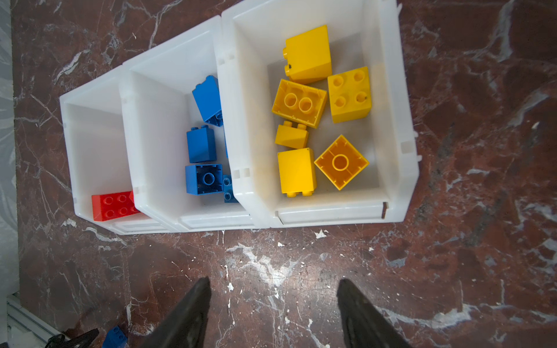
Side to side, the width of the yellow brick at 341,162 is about 3.2 centimetres.
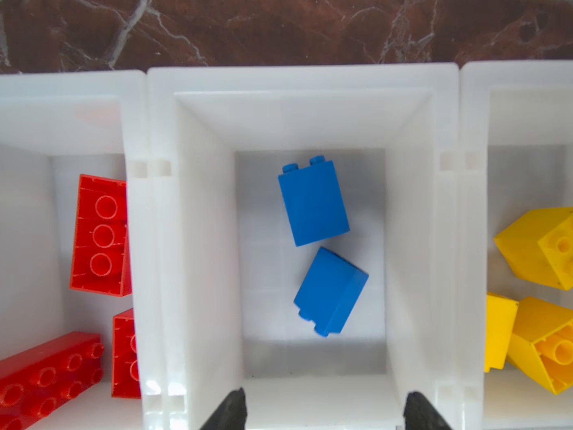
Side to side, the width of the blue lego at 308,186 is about 3.1 centimetres.
